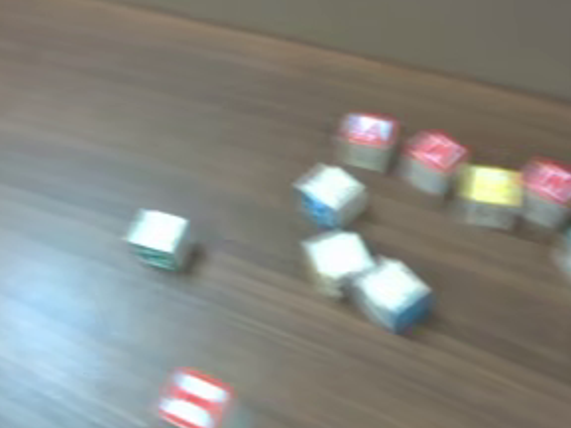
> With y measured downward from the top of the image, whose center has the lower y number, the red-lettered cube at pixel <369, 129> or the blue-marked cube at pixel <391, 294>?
The red-lettered cube
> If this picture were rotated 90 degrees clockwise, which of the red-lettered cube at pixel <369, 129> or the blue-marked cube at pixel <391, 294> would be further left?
The blue-marked cube
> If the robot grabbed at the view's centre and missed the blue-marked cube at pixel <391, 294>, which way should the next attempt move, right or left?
Right
